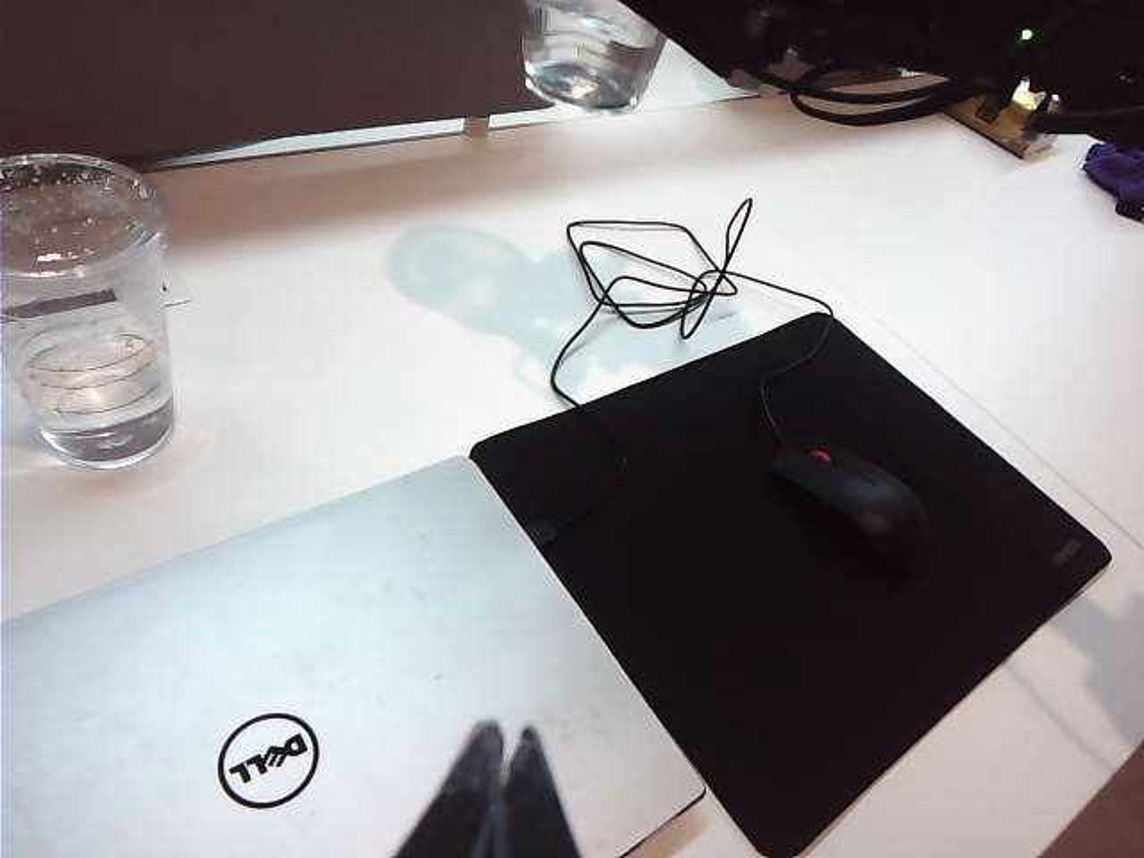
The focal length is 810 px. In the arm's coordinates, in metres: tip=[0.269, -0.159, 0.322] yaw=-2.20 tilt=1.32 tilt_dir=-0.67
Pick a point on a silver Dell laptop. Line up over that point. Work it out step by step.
Silver Dell laptop: pixel (270, 699)
Spot straight below the gripper: below the image
Offset right in the image ≈ -0.090 m
Offset up in the image ≈ 0.139 m
Image right, in the arm's axes = (cos(yaw), sin(yaw)) = (cos(-2.20), sin(-2.20)) = (-0.589, -0.808)
Image up, in the arm's axes = (-sin(yaw), cos(yaw)) = (0.808, -0.589)
Move = offset right × image right + offset up × image up = -0.090 × (-0.589, -0.808) + 0.139 × (0.808, -0.589) = (0.165, -0.009) m
Target = tip + move = (0.269, -0.159) + (0.165, -0.009) = (0.434, -0.168) m
Distance to move = √(0.165² + (-0.009)²) = 0.165 m
Already lined up (within 0.02 m)? 0.165 ≥ 0.02, so no
